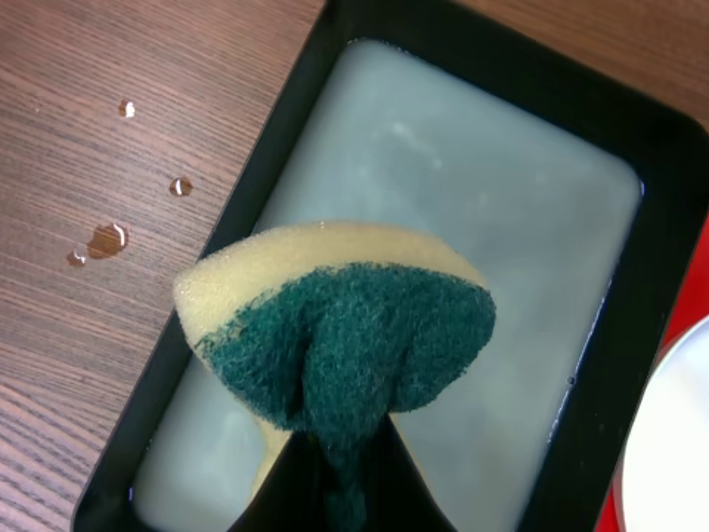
The distance from the surface at x=597, y=339 to the black-rimmed tray at x=680, y=148 is 0.09 m.
The range from the camera to the surface at x=316, y=147 is 0.23 m.
As far as I can tell, the wood table at x=8, y=368 is 0.21 m from the camera.
